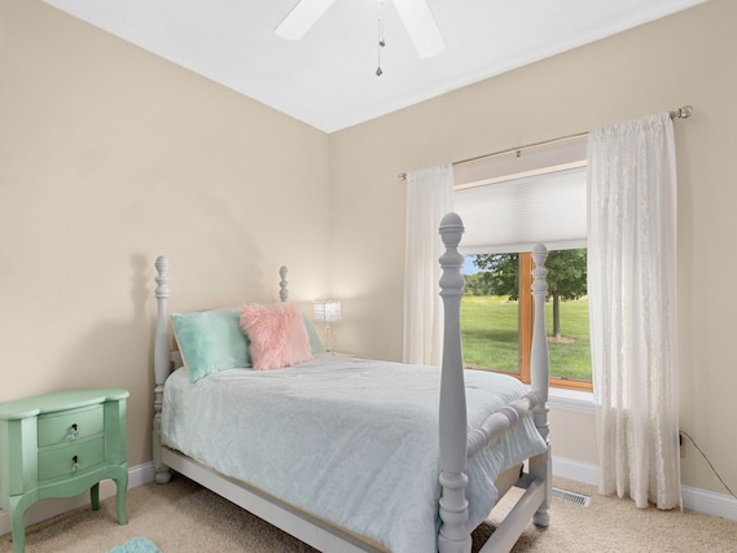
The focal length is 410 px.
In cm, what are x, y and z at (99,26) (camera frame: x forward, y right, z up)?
(251, -163, 152)

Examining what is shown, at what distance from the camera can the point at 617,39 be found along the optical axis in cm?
253

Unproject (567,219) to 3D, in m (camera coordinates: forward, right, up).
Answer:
(2.77, 1.35, 0.39)

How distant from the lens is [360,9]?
2350 mm

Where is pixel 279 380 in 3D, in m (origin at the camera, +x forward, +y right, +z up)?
(2.21, -0.48, -0.56)

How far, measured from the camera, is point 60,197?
2.33 metres

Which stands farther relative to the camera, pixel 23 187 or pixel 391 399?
pixel 23 187

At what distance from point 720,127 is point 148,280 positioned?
3.47 metres

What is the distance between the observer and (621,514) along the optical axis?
2.20m

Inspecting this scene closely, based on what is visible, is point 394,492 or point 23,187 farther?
point 23,187

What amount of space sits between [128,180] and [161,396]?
4.53 ft

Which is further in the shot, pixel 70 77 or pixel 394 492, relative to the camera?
pixel 70 77

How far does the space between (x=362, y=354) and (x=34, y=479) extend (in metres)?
2.40

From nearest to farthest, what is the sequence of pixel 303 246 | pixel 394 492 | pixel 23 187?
pixel 394 492 → pixel 23 187 → pixel 303 246

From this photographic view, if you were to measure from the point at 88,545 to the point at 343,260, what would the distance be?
268cm

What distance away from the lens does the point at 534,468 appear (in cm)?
209

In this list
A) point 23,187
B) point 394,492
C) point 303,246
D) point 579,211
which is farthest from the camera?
point 303,246

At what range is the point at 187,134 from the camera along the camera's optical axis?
9.62ft

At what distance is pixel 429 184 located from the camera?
10.8 feet

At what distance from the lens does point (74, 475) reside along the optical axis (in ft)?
6.51

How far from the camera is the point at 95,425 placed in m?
2.07

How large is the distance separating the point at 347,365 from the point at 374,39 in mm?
2102

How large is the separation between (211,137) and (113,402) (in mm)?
1932
